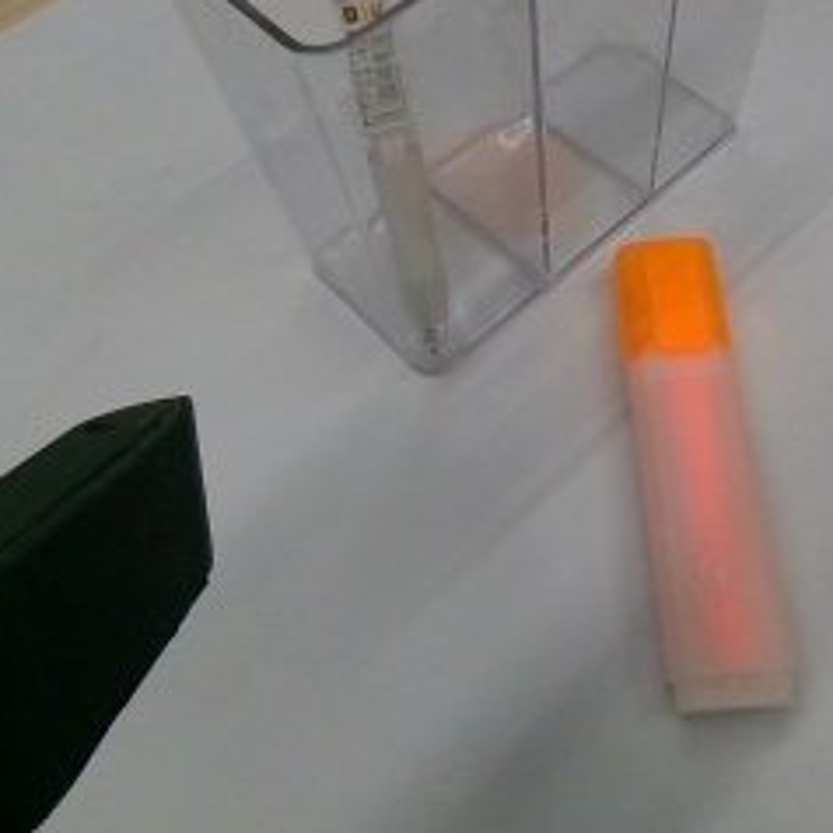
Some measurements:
teleop here, will the highlighter at (x=705, y=502) fit between the pads at 0.05 metres open?
Yep.
What would the highlighter at (x=705, y=502) measure tip to tip? In meters, please. Roughly is fine.
Approx. 0.11 metres.
The white pen at (x=404, y=204) and the organizer at (x=481, y=152): distance? In meters, please. Roughly is fine.
Approx. 0.02 metres.
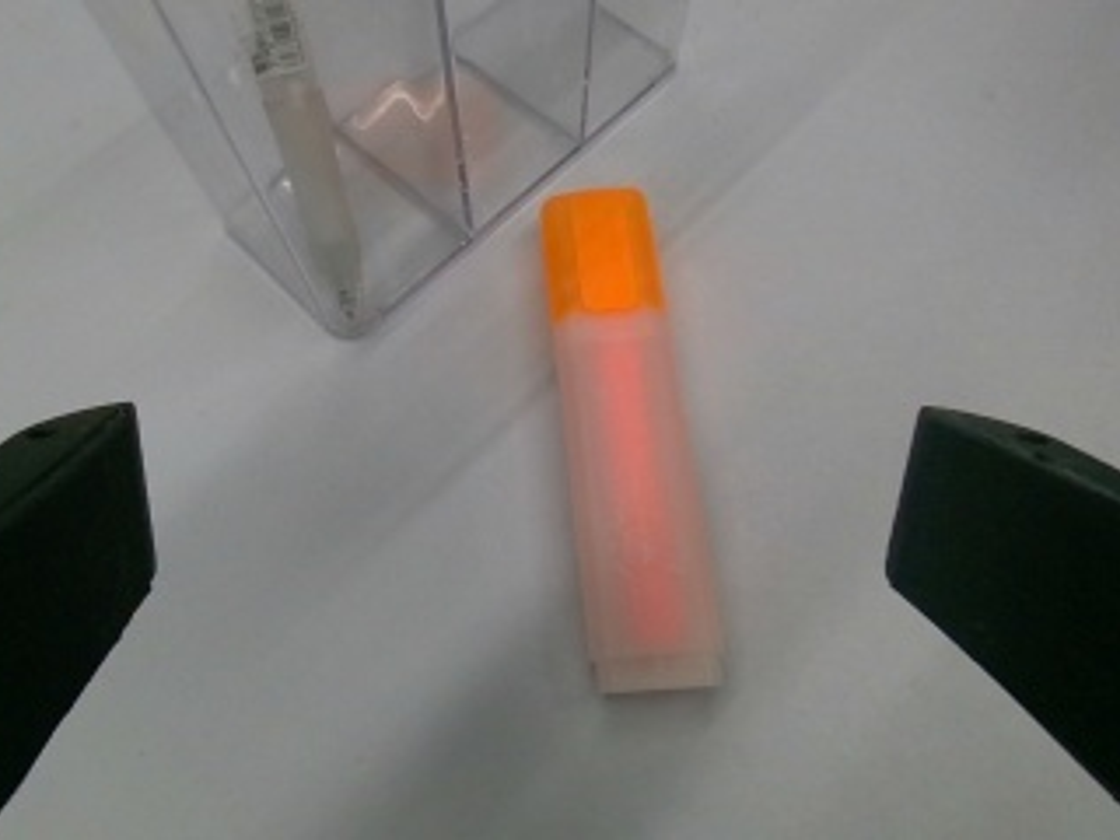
The organizer at (x=425, y=120) and the highlighter at (x=631, y=474): distance? In meters, please. Roughly is fine.
Approx. 0.08 metres.
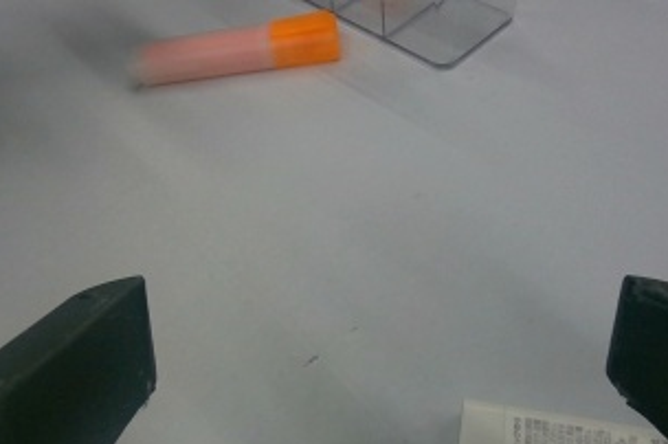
The organizer at (x=433, y=27) and the highlighter at (x=240, y=51): distance? In meters, please. Roughly is fine.
Approx. 0.11 metres.
